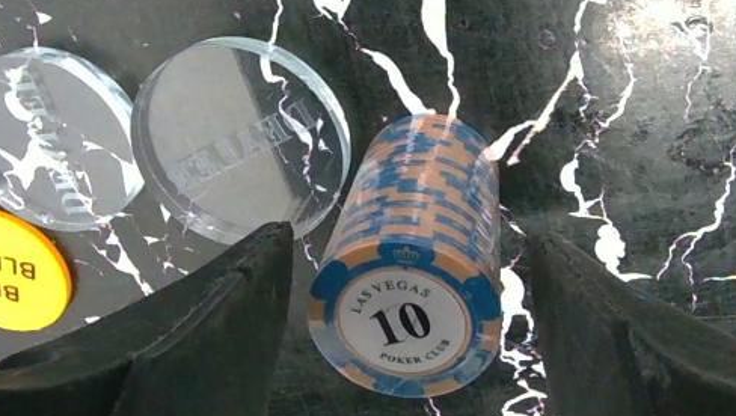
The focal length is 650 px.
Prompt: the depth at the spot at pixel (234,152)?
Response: Approx. 0.196 m

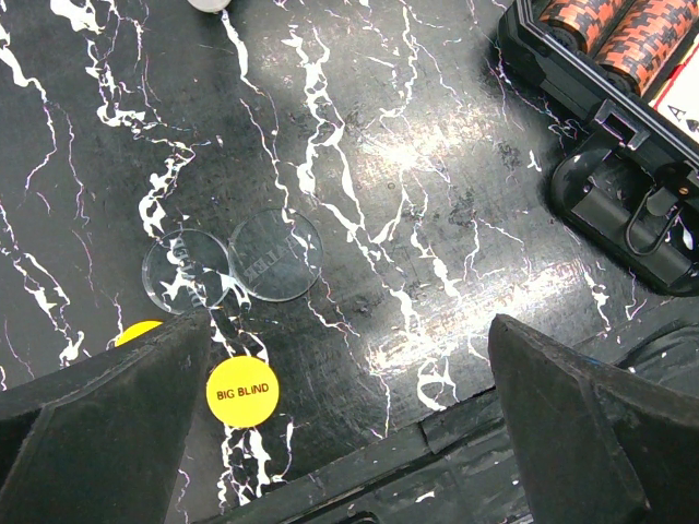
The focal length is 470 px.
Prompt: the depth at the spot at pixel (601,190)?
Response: Approx. 0.313 m

